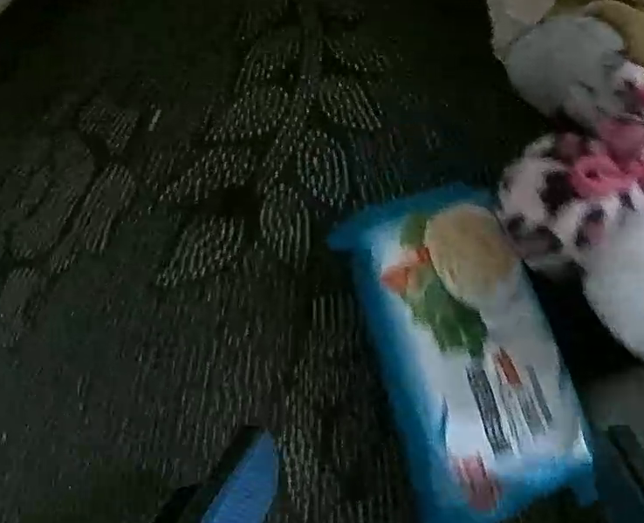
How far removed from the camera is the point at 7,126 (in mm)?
182

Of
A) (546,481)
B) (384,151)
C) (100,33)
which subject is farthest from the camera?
(100,33)

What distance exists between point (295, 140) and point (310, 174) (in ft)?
0.046

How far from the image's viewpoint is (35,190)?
173 millimetres

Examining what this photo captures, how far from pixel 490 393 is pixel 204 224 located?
9.9cm

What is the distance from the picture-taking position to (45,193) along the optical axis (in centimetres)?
17.2

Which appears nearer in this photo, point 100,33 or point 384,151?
point 384,151

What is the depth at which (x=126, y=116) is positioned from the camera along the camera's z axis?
0.593 ft

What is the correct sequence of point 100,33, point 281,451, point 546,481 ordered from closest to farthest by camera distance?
point 546,481
point 281,451
point 100,33

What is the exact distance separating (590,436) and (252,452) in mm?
87

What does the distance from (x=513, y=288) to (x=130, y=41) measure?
0.170 meters

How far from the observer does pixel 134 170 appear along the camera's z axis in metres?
0.173

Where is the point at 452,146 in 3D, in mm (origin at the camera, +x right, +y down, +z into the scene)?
(43, -39, 174)

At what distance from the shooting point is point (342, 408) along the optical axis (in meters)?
0.148

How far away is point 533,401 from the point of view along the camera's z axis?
126mm

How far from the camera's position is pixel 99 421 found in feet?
0.487

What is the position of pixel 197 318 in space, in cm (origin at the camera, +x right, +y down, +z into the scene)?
(-3.8, 1.7, 15.8)

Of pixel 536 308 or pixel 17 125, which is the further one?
pixel 17 125

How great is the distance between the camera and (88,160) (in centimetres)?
17.5

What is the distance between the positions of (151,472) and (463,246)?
0.364ft

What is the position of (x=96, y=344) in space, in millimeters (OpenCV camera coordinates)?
(-71, 24, 155)

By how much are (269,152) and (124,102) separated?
0.061m

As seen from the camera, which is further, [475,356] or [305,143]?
[305,143]
